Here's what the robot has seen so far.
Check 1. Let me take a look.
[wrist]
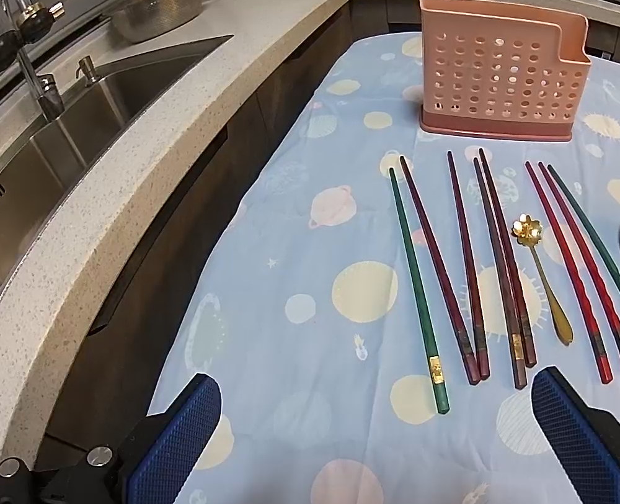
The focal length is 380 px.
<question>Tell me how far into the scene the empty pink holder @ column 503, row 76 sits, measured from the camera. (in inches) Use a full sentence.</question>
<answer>The empty pink holder @ column 503, row 76 lies at roughly 12.5 in from the camera.</answer>
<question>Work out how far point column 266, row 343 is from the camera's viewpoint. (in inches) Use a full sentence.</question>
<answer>Looking through the camera, point column 266, row 343 is about 11.0 in away.</answer>
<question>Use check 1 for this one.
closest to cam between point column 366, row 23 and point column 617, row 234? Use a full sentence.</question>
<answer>Checking point column 366, row 23 against point column 617, row 234, the one with less depth is point column 617, row 234.</answer>
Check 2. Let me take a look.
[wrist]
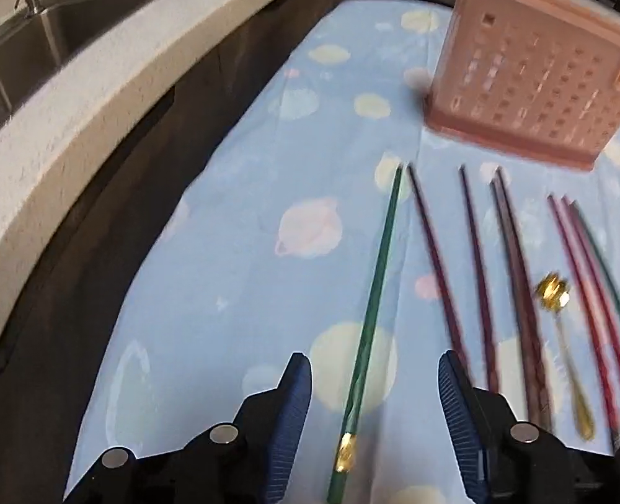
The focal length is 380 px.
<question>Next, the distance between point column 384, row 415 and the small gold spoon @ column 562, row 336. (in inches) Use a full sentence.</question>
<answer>Going straight from point column 384, row 415 to the small gold spoon @ column 562, row 336 covers 5.3 in.</answer>
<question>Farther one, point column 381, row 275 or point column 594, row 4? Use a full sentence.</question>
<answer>In this photo, of point column 381, row 275 and point column 594, row 4, the more distant one is point column 594, row 4.</answer>
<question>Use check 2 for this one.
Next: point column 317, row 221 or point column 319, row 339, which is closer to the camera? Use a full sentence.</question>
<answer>Weighing point column 317, row 221 against point column 319, row 339 for camera distance, the nearer is point column 319, row 339.</answer>
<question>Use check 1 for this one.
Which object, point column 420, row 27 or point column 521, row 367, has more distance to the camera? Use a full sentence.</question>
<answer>Given point column 420, row 27 and point column 521, row 367, the farther one from the lens is point column 420, row 27.</answer>
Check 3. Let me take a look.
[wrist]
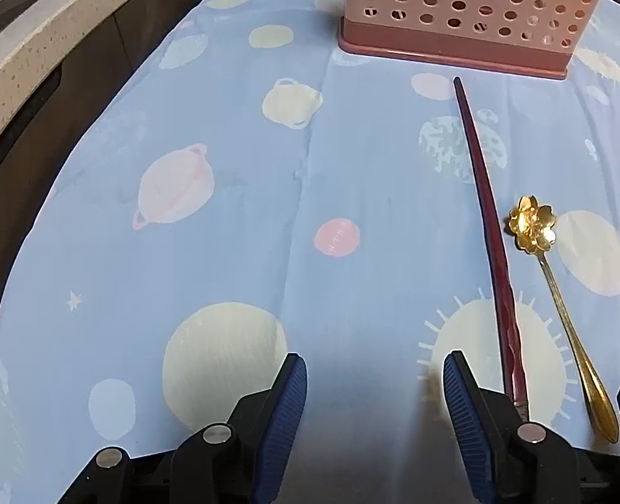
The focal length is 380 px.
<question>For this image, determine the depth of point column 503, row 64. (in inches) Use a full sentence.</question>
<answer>Point column 503, row 64 has a depth from the camera of 9.0 in.</answer>
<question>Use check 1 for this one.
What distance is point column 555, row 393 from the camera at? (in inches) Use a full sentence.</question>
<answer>The estimated depth of point column 555, row 393 from the camera is 3.3 in.</answer>
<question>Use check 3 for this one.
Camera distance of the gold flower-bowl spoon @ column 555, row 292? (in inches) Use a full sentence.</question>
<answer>From where the picture was taken, the gold flower-bowl spoon @ column 555, row 292 is about 5.7 in away.</answer>
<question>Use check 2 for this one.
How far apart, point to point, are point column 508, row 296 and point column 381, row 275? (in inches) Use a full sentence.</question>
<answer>The distance from point column 508, row 296 to point column 381, row 275 is 3.5 in.</answer>
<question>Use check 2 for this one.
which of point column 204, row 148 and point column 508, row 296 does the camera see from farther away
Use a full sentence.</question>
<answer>In terms of distance to the camera, between point column 204, row 148 and point column 508, row 296 the larger belongs to point column 204, row 148.</answer>
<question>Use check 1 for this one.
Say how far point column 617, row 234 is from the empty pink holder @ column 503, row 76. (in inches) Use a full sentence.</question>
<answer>The Euclidean distance from point column 617, row 234 to the empty pink holder @ column 503, row 76 measures 7.6 in.</answer>
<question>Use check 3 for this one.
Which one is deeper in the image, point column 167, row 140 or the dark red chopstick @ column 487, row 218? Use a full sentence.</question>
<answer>Measured from the camera, the farther of the dark red chopstick @ column 487, row 218 and point column 167, row 140 is point column 167, row 140.</answer>
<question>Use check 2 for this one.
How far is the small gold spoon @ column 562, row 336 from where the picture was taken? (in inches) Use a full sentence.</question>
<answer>The distance from the camera to the small gold spoon @ column 562, row 336 comes out to 8.3 in.</answer>
